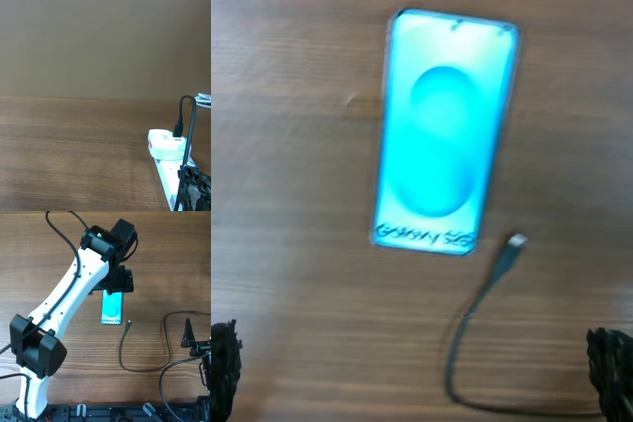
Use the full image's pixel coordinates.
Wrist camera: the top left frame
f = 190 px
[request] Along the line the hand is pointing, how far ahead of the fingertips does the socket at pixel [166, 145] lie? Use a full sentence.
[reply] The remaining forward travel before the fingers are even with the socket at pixel [166, 145] is 20.6 cm.
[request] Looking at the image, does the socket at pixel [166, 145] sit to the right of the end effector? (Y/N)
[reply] Y
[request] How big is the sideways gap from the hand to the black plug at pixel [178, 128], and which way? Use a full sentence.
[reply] Centering the tool tip on the black plug at pixel [178, 128] calls for a sideways translation of 16.1 cm right.
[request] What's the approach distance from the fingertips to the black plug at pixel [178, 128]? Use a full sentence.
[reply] Depth-wise, along the approach, the black plug at pixel [178, 128] lies in front of the fingers by 22.6 cm.
